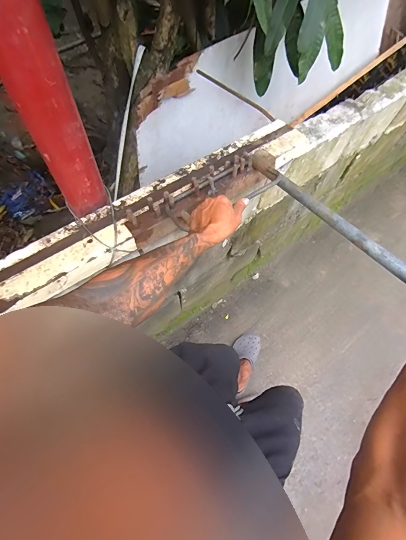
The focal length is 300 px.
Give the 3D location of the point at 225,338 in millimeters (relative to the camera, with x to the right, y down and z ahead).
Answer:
(104, 322, 1420)

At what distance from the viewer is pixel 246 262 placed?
1.308 meters

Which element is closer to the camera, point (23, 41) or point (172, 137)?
point (23, 41)

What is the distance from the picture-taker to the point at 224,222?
0.549m

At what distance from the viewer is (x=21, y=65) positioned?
15.66 inches

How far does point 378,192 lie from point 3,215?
2.636m

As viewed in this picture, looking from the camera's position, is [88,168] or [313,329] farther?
[313,329]

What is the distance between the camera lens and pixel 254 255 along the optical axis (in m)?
1.310

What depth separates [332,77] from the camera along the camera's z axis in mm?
1803

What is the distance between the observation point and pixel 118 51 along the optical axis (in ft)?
3.322

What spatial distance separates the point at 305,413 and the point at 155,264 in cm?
119.5

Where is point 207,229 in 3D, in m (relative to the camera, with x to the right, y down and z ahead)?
(0.009, -0.072, 0.531)

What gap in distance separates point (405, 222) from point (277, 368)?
117.2 centimetres

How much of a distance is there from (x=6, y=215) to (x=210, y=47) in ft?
6.595

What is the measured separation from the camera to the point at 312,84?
178.1 cm

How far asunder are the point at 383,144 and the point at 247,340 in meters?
1.026

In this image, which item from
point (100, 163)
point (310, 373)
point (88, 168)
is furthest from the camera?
point (100, 163)

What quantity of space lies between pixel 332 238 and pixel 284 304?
1.721ft

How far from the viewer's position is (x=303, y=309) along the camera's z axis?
1.490 metres

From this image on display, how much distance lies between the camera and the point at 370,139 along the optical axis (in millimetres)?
1123

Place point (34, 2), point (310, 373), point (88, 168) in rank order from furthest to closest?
point (310, 373), point (88, 168), point (34, 2)

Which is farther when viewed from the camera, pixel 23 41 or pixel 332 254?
pixel 332 254

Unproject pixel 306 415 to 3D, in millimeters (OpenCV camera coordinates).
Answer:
(450, 633, 1304)
